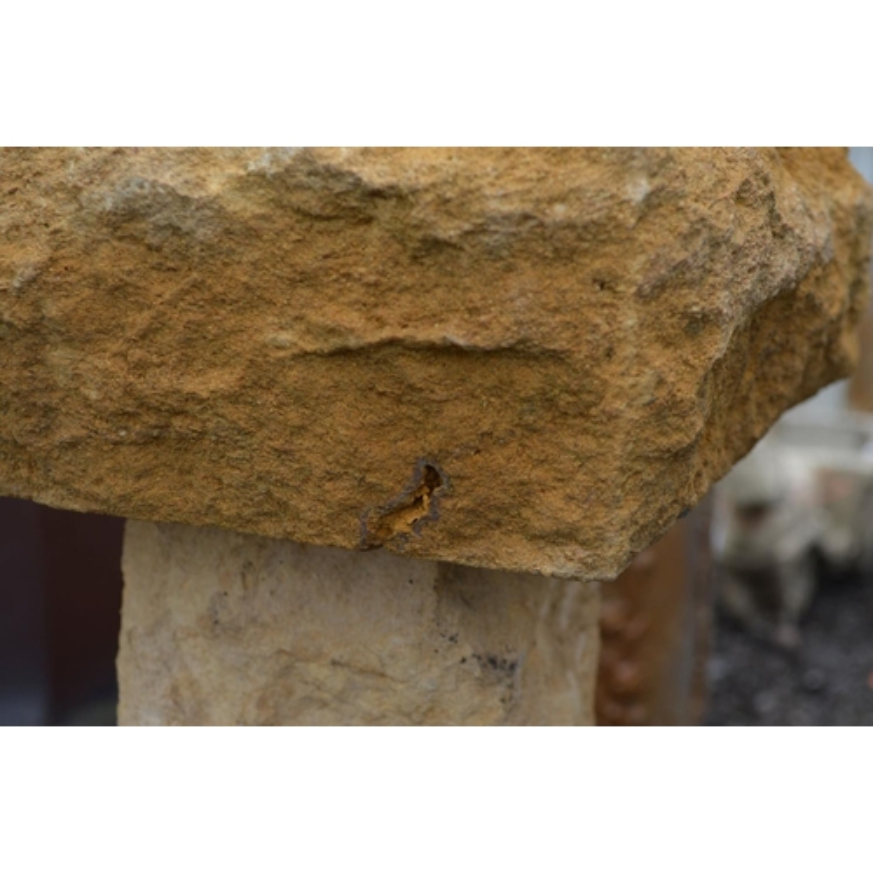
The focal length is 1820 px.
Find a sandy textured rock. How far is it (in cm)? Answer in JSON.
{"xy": [343, 638], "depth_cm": 76.4}
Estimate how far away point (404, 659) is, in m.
0.759
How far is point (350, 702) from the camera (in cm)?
77.2
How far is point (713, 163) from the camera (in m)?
0.629
